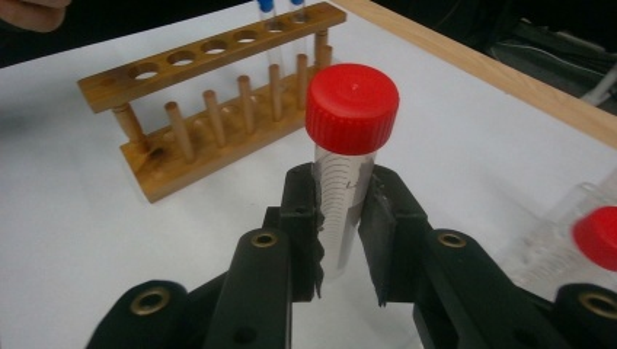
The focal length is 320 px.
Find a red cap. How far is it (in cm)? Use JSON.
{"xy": [352, 98], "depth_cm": 5.7}
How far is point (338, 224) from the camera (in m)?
0.091
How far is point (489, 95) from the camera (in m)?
0.367
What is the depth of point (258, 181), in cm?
28.1
